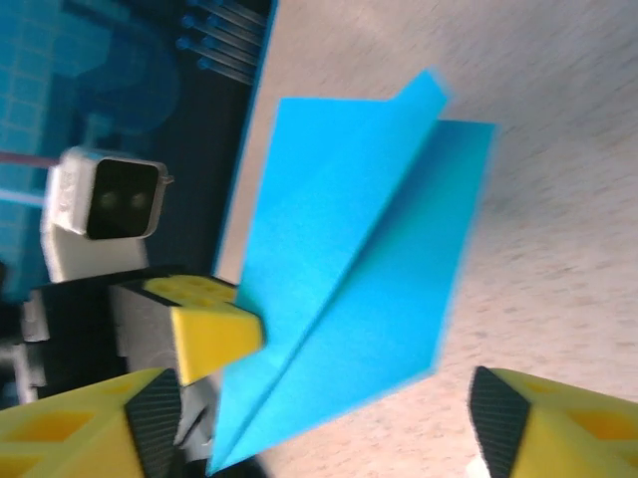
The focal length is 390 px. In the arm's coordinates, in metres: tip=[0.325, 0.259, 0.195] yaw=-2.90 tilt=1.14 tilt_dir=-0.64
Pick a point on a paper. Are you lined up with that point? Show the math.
Paper: at (373, 181)
Going straight down, the gripper lands at: (628, 377)
Offset right in the image ≈ -0.015 m
Offset up in the image ≈ 0.071 m
Image right, in the arm's axes = (cos(yaw), sin(yaw)) = (cos(-2.90), sin(-2.90)) = (-0.971, -0.239)
Image up, in the arm's axes = (-sin(yaw), cos(yaw)) = (0.239, -0.971)
Move = offset right · image right + offset up · image up = -0.015 · (-0.971, -0.239) + 0.071 · (0.239, -0.971) = (0.032, -0.065) m
Target = tip + move = (0.325, 0.259) + (0.032, -0.065) = (0.357, 0.194) m
Distance to move = √(0.032² + (-0.065)²) = 0.072 m
Lined up (within 0.02 m)? 0.072 ≥ 0.02, so no
